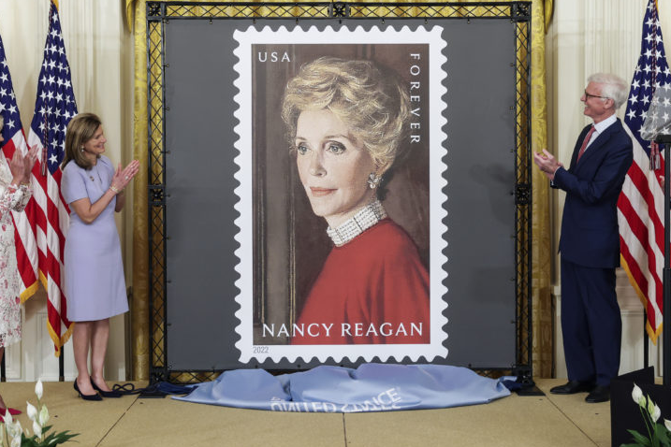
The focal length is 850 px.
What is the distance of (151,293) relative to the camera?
5.31 meters

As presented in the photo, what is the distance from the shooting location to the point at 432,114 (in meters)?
5.22

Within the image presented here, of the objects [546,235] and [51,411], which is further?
[546,235]

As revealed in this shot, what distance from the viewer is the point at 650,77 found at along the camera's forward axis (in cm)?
545

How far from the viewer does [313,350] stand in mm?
5264

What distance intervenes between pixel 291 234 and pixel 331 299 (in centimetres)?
48

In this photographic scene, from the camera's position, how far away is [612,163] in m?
4.89

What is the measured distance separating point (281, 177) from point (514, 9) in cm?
177

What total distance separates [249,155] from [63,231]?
1.32 metres

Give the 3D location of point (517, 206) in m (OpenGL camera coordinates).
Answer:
(1.15, 0.11, -5.35)

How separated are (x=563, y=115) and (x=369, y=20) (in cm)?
152

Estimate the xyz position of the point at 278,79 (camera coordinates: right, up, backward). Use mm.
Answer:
(-350, 888, -5226)

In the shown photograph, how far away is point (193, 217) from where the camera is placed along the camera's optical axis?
17.2 feet

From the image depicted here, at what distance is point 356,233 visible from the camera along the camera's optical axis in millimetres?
5265

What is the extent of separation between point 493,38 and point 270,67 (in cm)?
138

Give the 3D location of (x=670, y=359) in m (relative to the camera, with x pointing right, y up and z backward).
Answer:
(1.55, -0.63, -3.89)

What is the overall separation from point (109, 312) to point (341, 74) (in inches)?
78.7

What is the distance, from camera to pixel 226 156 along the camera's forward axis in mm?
5232

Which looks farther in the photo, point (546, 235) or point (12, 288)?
point (546, 235)

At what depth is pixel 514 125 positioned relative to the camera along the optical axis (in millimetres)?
5204
